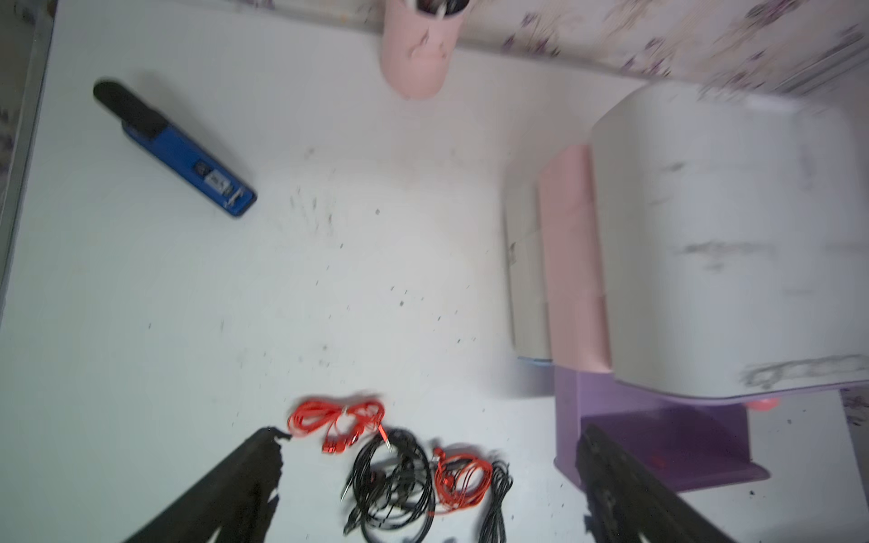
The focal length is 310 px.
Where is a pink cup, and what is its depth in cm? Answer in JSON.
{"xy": [421, 36], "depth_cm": 33.6}
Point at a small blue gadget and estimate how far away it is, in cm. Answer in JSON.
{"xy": [146, 125], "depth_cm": 29.1}
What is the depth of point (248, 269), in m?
0.34
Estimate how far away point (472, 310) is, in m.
0.39
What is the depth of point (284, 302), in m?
0.34
